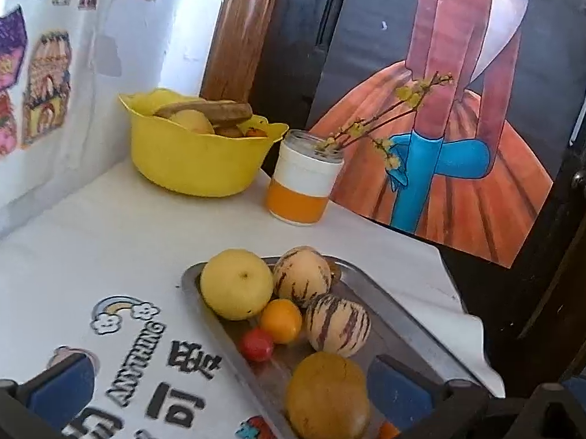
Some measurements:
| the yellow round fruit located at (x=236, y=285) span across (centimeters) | 6 |
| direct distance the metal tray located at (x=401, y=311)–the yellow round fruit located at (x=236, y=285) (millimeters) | 185 |
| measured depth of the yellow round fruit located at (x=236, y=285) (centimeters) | 32 |
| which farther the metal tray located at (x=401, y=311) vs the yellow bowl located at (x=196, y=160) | yellow bowl |
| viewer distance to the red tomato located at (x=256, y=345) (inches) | 12 |
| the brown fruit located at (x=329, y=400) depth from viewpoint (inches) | 9 |
